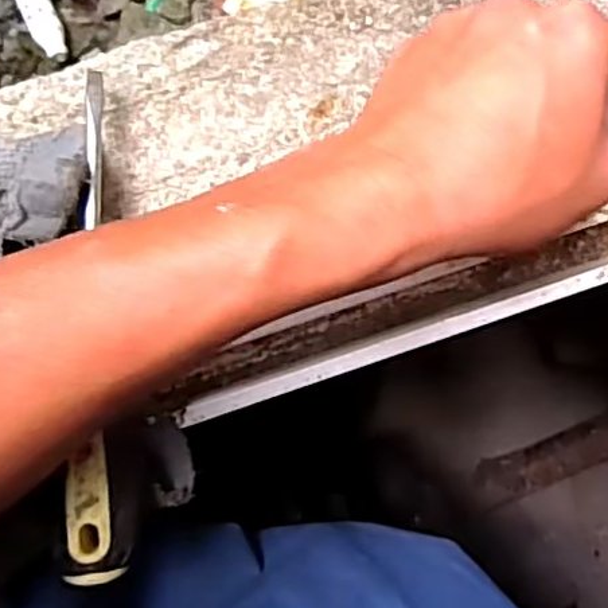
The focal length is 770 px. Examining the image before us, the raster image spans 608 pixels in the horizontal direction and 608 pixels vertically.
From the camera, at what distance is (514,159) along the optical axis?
225 mm

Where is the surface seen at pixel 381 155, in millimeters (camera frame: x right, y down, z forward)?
(24, -45, 229)

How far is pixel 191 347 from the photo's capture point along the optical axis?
0.220 m

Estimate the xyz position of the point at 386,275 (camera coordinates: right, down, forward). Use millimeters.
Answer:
(25, -9, 225)

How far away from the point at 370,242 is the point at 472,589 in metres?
0.248

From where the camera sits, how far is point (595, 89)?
0.231 meters

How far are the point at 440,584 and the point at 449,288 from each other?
15.1cm

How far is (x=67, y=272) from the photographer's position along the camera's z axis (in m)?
0.216

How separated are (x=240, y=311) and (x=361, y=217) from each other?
43mm

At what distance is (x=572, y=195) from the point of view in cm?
23.8

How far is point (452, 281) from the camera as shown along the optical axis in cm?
34.6

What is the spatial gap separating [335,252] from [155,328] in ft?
0.175

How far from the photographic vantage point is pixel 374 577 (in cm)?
38.8

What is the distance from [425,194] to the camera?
22.3cm

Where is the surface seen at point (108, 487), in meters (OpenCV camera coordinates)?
(-0.069, 0.064, 0.294)

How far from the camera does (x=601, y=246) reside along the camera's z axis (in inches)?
13.49
